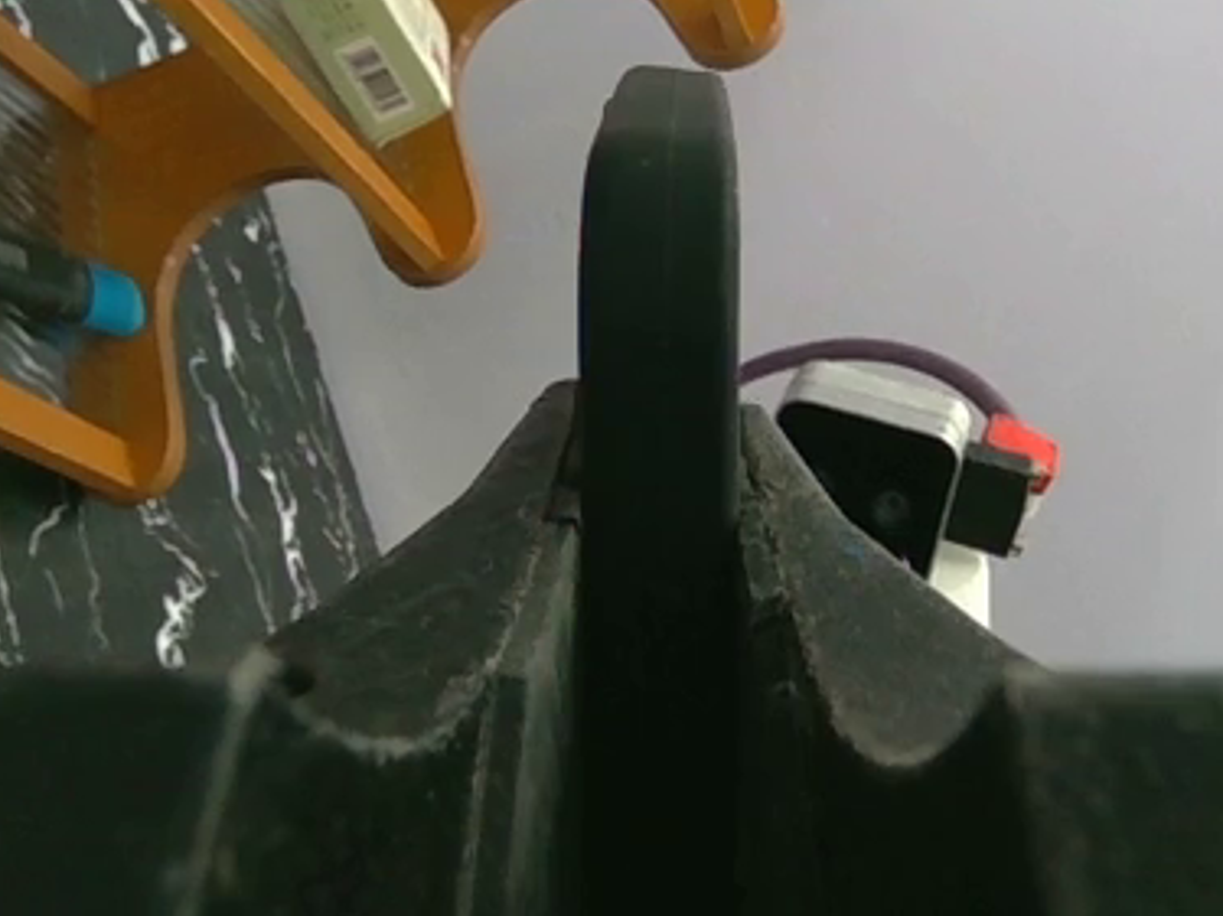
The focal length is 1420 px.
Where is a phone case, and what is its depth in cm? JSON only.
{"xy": [660, 278], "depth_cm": 10.7}
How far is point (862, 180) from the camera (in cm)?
80.8
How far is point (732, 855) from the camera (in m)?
0.10
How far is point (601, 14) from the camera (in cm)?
84.6
